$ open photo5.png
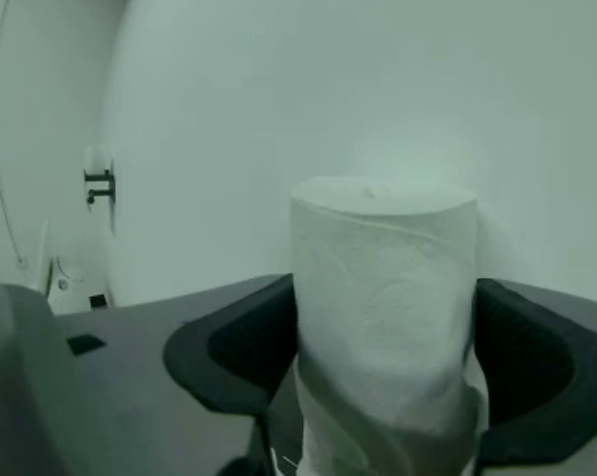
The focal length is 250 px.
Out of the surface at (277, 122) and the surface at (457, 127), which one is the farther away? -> The surface at (277, 122)
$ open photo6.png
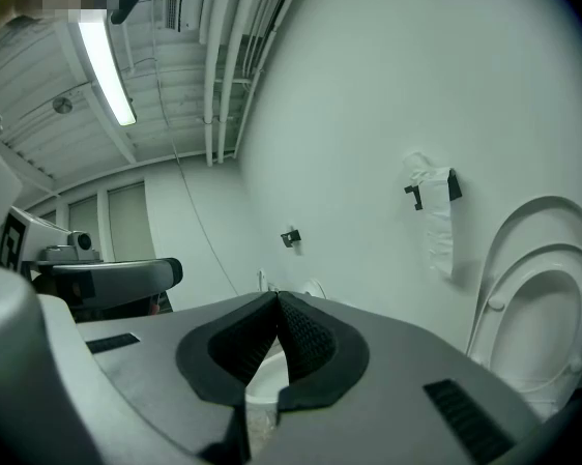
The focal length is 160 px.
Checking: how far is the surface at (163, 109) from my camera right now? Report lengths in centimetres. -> Around 113.1 centimetres
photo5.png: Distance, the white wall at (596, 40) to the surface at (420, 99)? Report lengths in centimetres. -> Around 11.0 centimetres
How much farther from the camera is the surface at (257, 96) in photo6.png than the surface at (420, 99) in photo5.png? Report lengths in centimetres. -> 112.8 centimetres
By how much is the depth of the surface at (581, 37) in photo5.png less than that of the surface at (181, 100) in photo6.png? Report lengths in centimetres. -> 112.9 centimetres
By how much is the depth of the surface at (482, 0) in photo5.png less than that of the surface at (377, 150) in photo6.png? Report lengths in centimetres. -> 52.3 centimetres
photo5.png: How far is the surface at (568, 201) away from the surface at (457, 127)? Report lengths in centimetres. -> Around 7.2 centimetres
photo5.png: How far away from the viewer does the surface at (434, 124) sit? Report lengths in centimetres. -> Around 10.4 centimetres
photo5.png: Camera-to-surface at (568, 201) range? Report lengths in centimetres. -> Around 7.7 centimetres
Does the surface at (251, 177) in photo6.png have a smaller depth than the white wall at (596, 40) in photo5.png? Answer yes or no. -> No
